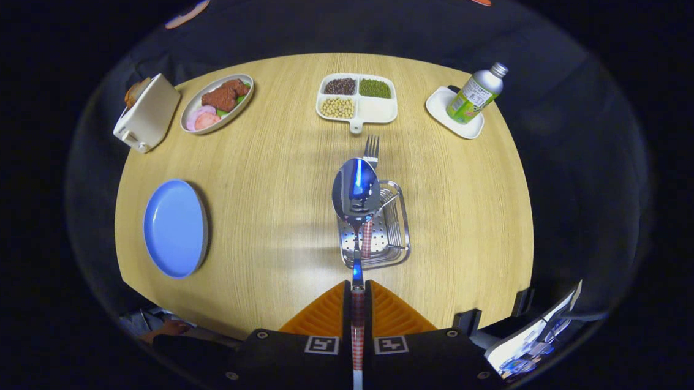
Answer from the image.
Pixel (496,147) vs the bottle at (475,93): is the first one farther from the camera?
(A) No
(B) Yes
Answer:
(B)
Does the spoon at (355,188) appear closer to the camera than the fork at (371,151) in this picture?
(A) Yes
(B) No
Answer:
(A)
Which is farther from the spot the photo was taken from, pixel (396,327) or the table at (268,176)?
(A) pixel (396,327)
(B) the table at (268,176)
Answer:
(B)
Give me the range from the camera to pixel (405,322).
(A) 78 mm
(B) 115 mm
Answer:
(A)
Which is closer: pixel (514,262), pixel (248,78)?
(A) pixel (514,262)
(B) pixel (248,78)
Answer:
(A)
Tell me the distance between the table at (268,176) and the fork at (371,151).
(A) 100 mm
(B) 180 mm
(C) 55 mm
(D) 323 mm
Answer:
(B)
